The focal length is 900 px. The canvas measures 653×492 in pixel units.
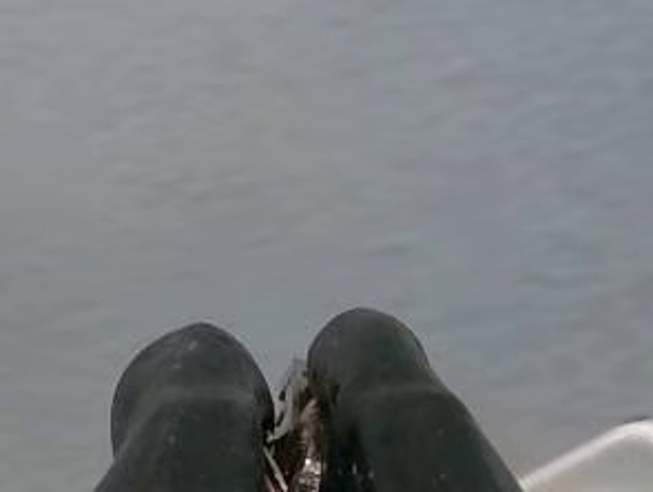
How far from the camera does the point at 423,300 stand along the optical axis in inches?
5.37

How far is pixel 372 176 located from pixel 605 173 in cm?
3.4

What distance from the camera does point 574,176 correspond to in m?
0.126

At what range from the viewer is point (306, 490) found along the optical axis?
8.0cm

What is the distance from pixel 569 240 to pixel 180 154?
69mm

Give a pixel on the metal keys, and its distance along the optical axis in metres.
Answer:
(295, 468), 0.081 metres

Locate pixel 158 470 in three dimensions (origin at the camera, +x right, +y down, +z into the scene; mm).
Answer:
(-13, 17, 65)

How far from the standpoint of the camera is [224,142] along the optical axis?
0.505 feet

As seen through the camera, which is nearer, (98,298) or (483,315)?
(483,315)

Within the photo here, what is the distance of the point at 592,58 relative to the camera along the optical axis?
12.5 centimetres

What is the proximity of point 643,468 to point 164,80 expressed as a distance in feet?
0.325

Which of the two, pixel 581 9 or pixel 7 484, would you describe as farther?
pixel 7 484

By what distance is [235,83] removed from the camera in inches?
6.01

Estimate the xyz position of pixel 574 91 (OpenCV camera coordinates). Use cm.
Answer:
(3.3, -2.0, 12.6)

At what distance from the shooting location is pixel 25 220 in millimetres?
177

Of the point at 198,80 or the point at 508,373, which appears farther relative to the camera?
the point at 198,80

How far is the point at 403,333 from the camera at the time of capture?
107mm
